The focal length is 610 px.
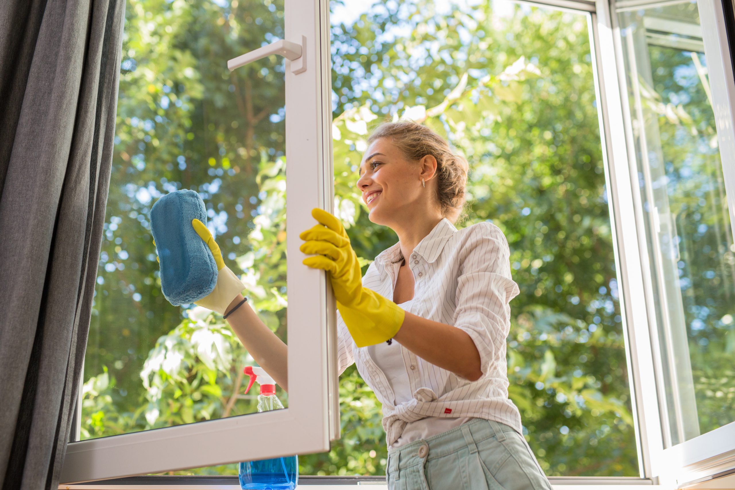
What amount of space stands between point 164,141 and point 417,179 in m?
0.61

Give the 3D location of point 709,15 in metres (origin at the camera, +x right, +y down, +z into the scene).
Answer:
(0.92, -0.61, 1.64)

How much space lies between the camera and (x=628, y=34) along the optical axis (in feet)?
6.91

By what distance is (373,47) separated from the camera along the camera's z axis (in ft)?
11.1

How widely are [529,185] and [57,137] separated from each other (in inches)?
179

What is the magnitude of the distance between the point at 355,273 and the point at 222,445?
0.35m

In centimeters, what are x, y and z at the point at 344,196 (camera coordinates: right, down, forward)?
(-8, -17, 212)

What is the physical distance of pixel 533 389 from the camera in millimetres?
4691

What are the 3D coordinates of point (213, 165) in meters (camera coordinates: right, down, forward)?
(-0.29, -0.15, 1.16)

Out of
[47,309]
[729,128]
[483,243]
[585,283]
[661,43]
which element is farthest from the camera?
[585,283]

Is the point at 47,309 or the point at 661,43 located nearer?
the point at 47,309

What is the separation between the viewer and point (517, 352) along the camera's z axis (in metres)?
4.60

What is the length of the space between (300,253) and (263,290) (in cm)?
12

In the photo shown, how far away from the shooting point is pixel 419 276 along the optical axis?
141 cm

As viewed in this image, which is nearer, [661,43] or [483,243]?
[483,243]

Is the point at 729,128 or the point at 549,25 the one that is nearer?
the point at 729,128

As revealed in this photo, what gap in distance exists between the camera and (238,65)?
1.14m

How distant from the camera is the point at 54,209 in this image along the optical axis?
1102 millimetres

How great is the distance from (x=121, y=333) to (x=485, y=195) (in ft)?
13.8

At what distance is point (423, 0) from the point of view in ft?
12.8

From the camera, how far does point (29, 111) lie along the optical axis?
1.14m

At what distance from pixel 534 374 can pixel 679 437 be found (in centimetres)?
282

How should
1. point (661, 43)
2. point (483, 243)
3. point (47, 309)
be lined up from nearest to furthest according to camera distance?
point (47, 309) < point (483, 243) < point (661, 43)
